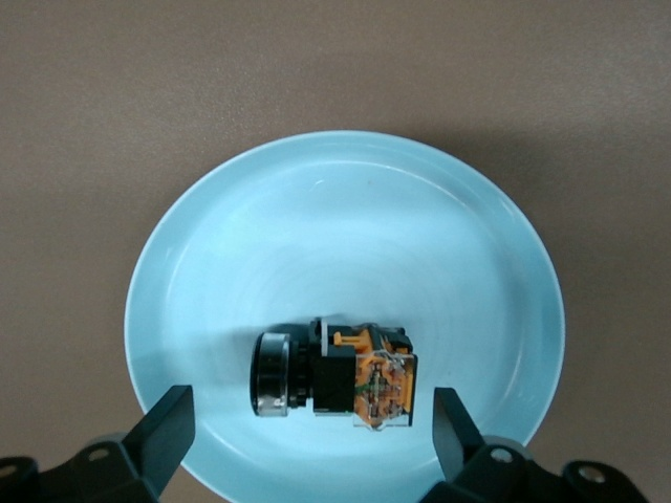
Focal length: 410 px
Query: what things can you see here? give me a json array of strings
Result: ["light blue plate", "black and orange switch-like part", "two black gripper fingers"]
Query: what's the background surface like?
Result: a plain brownish surface
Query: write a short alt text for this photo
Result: a black and orange switch-like part lies on a light blue plate, with two black gripper fingers reaching in from below.
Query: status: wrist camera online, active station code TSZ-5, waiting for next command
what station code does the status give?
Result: TSZ-5
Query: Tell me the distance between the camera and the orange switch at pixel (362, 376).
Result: 163 mm.
